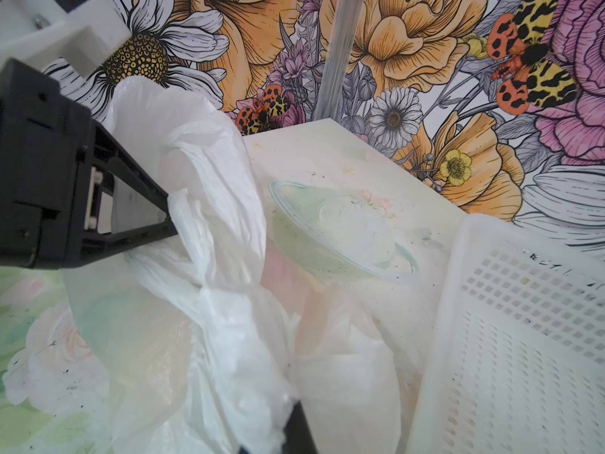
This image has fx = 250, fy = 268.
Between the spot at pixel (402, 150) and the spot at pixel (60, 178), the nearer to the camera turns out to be the spot at pixel (60, 178).
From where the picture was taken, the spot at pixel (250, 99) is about 587 mm away.
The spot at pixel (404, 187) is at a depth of 535 mm.
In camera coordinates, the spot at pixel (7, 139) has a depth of 85 mm.
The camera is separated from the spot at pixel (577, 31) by 383 mm.
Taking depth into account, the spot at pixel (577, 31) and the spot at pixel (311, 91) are 458 mm apart.
